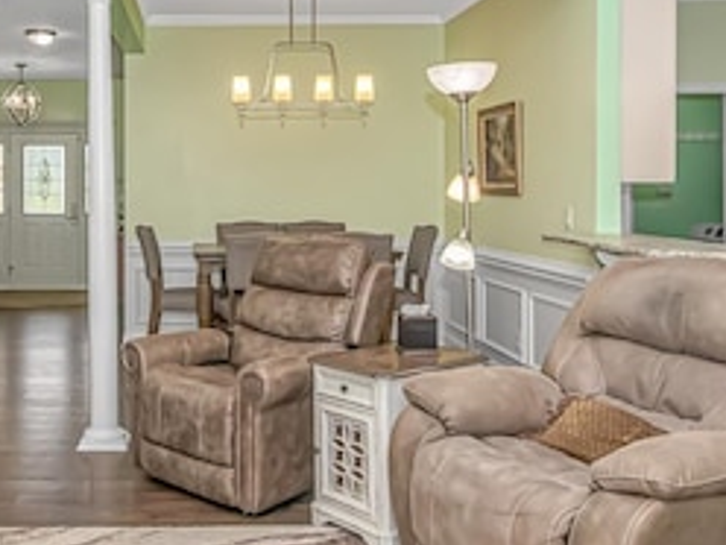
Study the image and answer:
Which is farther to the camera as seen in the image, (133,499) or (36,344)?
(36,344)

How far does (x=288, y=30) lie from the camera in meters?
6.85

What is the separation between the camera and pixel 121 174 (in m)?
6.99

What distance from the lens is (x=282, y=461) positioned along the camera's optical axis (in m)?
3.63

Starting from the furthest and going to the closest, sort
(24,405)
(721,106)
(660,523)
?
(721,106)
(24,405)
(660,523)

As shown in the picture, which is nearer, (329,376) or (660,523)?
(660,523)

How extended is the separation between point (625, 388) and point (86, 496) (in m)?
2.13

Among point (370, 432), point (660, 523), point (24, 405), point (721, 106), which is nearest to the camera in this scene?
point (660, 523)

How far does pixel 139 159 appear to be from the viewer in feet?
21.9

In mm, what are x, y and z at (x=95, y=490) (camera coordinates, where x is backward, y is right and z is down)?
(-3730, -1154, 931)

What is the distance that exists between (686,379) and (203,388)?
1.76m

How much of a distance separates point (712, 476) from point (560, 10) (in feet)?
10.3

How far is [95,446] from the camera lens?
4.26 m

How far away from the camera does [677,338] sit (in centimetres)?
304

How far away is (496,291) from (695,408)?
3.02 metres

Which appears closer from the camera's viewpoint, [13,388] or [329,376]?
[329,376]

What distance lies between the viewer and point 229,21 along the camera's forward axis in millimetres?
6699

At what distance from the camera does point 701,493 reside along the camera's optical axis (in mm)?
2374

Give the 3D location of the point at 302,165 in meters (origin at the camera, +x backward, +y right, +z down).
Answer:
(-7.00, -0.50, -0.85)

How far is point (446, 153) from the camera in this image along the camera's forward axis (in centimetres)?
711

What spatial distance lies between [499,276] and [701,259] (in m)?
2.70

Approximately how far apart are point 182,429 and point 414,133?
4.03 meters

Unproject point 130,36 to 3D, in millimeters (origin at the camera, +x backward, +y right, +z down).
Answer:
(-6044, -1669, -1687)
